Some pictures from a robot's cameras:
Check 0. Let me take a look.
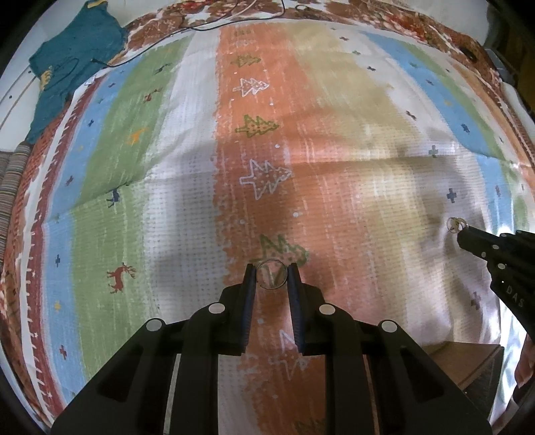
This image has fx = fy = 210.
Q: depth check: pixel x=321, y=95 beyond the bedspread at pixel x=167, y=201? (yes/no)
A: Yes.
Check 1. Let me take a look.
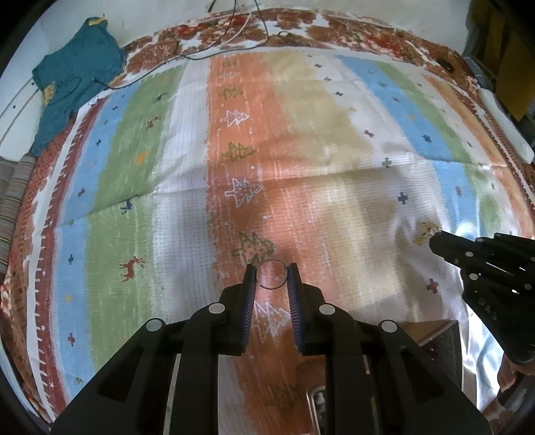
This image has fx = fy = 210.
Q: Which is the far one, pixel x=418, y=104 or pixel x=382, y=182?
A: Pixel x=418, y=104.
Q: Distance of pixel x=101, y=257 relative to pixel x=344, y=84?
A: About 49.4 centimetres.
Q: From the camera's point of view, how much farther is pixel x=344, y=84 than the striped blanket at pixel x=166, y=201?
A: About 11.1 centimetres.
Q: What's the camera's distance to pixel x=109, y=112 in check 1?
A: About 30.5 centimetres.
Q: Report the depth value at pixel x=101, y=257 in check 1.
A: About 18.4 centimetres.
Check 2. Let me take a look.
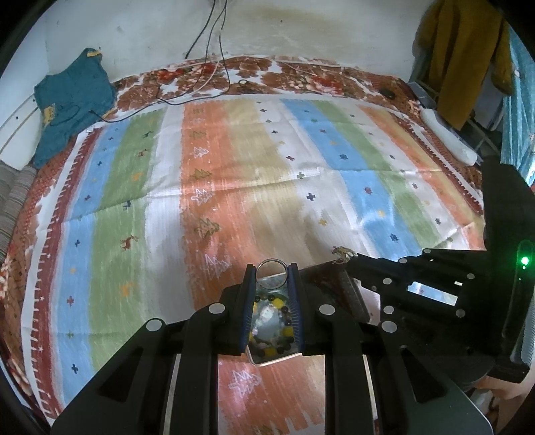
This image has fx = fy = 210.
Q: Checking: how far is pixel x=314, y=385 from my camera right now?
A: About 19.0 centimetres.
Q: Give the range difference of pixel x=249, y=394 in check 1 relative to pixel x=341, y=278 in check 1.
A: About -5.4 centimetres.
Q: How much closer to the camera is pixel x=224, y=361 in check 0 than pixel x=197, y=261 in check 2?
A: 16.1 centimetres.
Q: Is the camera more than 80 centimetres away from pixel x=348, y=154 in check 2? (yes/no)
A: No.
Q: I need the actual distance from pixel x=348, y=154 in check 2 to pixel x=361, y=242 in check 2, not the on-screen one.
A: About 25.2 centimetres.
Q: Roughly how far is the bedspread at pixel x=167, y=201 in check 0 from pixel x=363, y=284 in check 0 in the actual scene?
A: About 16.9 centimetres.
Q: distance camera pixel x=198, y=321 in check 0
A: About 6.5 centimetres.
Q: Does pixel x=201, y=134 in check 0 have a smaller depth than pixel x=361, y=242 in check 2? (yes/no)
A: Yes.
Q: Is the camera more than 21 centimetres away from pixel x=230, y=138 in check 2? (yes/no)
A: Yes.
